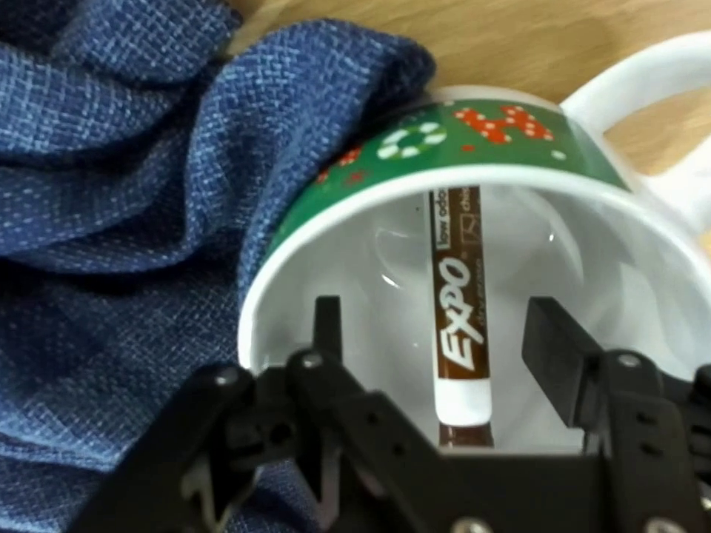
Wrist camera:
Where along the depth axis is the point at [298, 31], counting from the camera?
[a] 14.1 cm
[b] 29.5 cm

a

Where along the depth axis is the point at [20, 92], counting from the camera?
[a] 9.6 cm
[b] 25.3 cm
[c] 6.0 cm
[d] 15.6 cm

d

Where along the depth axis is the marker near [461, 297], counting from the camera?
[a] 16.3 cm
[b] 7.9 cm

a

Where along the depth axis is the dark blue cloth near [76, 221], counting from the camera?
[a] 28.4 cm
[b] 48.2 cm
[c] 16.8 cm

c

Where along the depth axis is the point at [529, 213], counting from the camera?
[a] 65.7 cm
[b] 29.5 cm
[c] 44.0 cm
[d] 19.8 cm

d

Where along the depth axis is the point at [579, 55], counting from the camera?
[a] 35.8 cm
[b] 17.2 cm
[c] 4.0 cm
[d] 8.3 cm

b

